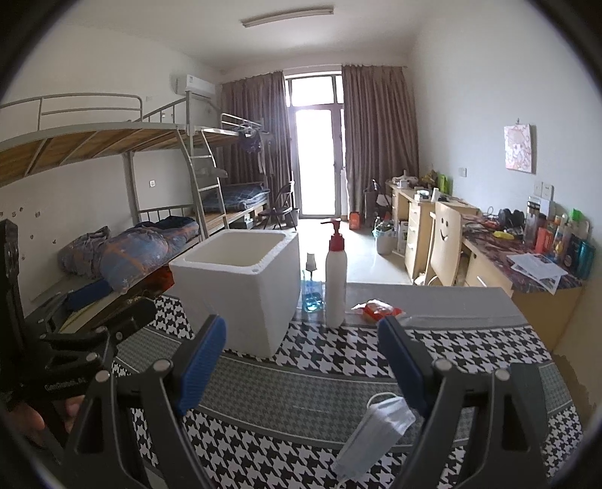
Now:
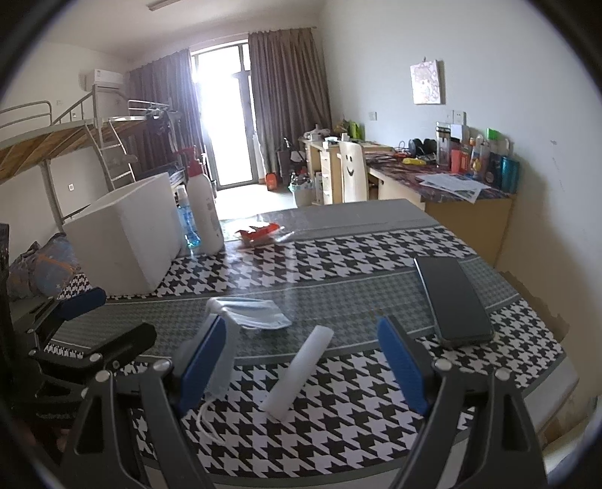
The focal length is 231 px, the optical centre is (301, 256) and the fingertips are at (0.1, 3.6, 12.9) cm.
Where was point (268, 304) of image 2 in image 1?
[402, 403]
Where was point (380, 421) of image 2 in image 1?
out of view
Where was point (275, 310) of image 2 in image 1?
[406, 408]
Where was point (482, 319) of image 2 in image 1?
[544, 424]
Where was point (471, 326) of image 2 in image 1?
[538, 432]
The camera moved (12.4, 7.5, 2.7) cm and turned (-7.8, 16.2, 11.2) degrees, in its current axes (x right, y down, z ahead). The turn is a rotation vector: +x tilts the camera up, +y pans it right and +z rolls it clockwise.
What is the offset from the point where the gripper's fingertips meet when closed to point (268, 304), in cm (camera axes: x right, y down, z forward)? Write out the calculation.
Match in image 1: (402, 403)
Lens distortion: too large to triangulate
Depth by eye ≈ 25.3 cm
Right of the camera ≈ -3.7 cm
Down from the camera ≈ 5.4 cm
Offset = (right, down, depth) − fingertips = (-3.7, 5.4, 25.3) − (0.1, 3.6, 12.9) = (-3.8, 1.8, 12.4) cm
Between the fingers? no
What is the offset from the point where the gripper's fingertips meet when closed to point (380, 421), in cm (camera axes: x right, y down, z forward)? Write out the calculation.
Match in image 1: out of view, so can't triangulate
Depth by eye ≈ 14.8 cm
Right of the camera ≈ 6.6 cm
Down from the camera ≈ 13.7 cm
Offset = (right, down, depth) − fingertips = (6.6, 13.7, 14.8) − (0.1, 3.6, 12.9) = (6.5, 10.1, 1.9) cm
Between the fingers? no
